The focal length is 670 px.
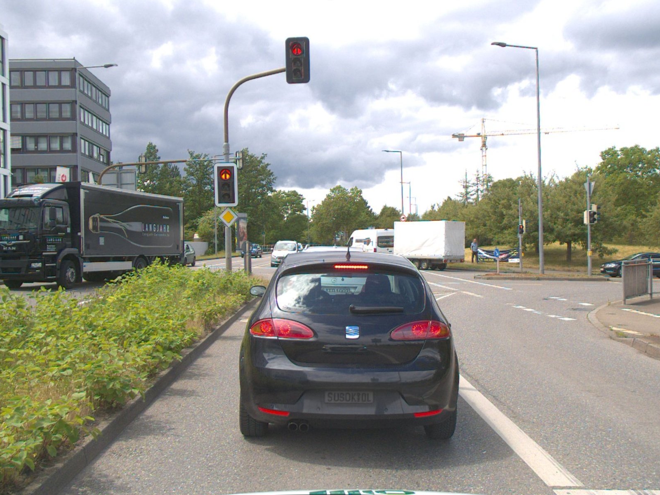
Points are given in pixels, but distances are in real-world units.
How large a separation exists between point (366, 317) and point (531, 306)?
1343 cm

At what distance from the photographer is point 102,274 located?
88.1ft

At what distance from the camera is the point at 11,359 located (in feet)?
20.9

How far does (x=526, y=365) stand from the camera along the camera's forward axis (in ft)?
28.7

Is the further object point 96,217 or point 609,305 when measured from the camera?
point 96,217

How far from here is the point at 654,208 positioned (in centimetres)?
5058

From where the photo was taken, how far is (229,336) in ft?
36.4

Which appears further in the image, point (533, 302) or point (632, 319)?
point (533, 302)

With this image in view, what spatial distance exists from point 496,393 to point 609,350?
389 centimetres

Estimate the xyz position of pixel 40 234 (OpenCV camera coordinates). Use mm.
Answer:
(-9368, -410, 21494)

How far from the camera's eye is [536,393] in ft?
23.3

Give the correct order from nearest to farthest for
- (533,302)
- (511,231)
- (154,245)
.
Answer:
(533,302) < (154,245) < (511,231)

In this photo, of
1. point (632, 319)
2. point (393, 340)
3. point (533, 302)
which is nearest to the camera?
point (393, 340)

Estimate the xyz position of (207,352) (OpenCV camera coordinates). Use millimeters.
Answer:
(-1731, 1407, 9411)

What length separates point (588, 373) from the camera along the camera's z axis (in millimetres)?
8263

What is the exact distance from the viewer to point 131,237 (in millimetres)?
25653

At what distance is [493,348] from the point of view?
1023 cm

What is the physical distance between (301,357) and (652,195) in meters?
64.4

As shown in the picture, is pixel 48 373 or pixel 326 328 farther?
pixel 48 373

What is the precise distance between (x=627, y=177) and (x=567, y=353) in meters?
58.1

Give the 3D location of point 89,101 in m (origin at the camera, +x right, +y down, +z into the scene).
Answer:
(-27.50, -15.88, 76.00)

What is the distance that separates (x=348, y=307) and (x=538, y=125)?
92.8 ft

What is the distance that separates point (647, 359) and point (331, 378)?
6.26m
